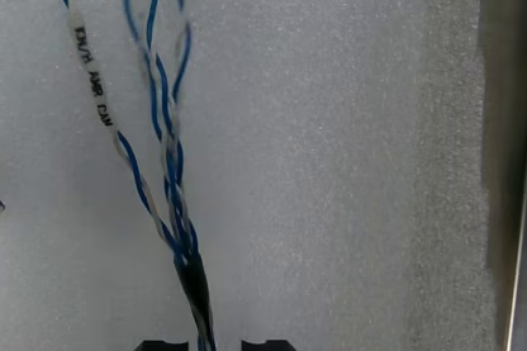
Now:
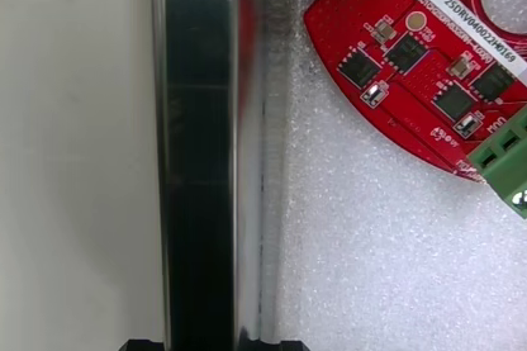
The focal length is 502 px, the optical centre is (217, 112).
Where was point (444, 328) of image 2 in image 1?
out of view
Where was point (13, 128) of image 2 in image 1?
out of view
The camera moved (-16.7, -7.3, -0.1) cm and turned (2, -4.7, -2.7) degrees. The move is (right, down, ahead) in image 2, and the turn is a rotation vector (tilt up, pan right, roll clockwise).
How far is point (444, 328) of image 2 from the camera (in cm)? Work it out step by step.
In image 1: out of view, so can't triangulate
Estimated depth ≈ 11.3 cm
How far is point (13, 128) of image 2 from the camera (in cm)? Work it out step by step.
In image 1: out of view, so can't triangulate
Estimated depth ≈ 10.8 cm
